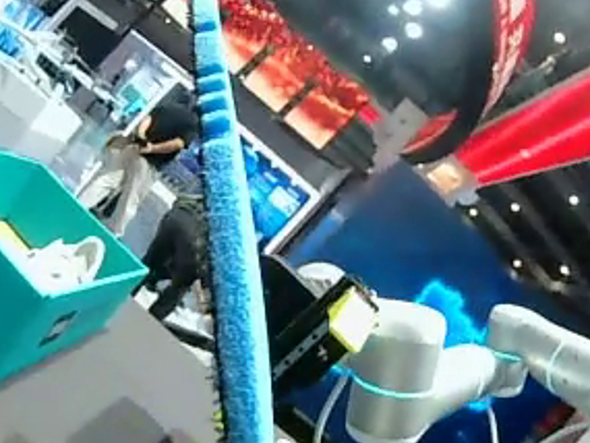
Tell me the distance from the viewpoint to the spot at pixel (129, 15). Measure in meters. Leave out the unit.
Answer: 6.43
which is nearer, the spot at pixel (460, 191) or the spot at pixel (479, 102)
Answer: spot at pixel (479, 102)
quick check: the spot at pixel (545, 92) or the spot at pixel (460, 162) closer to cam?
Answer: spot at pixel (545, 92)
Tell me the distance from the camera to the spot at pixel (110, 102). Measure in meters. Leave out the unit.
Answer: 6.22
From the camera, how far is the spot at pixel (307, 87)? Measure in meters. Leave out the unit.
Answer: 6.89
